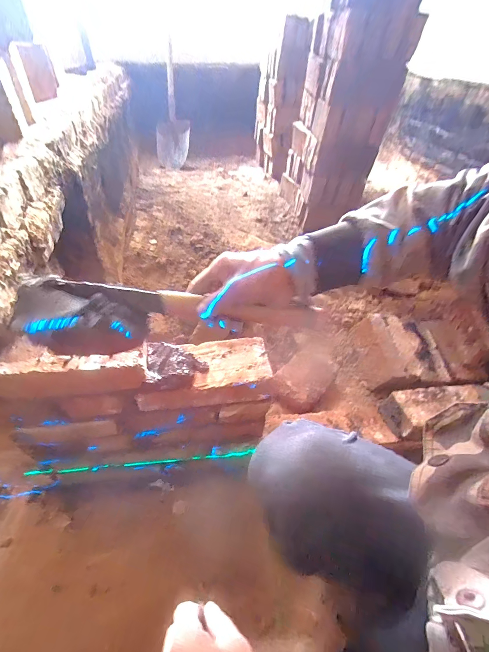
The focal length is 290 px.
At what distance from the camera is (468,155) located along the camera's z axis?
2.129 metres

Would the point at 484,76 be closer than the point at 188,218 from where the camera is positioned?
No

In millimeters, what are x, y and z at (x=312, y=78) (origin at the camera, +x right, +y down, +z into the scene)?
(282, -1098, 1631)

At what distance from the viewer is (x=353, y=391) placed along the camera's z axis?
1032 mm

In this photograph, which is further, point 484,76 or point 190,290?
point 484,76

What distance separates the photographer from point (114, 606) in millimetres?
455

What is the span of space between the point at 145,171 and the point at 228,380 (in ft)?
7.739

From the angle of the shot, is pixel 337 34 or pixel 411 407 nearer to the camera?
pixel 411 407

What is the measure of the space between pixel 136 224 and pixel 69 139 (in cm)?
75.2

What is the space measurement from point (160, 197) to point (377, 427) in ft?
5.650

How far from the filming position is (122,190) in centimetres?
161.9

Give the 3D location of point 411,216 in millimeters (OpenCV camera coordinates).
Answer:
(172, -108, 365)

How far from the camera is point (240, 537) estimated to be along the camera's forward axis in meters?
0.585

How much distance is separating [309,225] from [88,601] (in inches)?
89.80

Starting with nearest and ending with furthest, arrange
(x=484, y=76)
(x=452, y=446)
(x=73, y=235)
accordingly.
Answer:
(x=452, y=446) < (x=73, y=235) < (x=484, y=76)

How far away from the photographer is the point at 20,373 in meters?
0.379

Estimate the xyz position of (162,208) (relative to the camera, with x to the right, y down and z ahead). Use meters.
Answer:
(-0.468, -0.611, 1.692)

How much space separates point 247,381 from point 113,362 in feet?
0.702

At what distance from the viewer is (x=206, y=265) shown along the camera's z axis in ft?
4.213

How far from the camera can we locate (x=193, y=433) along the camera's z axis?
1.827 ft

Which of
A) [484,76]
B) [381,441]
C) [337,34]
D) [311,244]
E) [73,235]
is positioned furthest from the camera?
[484,76]

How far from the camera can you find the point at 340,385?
41.37 inches

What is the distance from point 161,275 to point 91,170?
406 mm
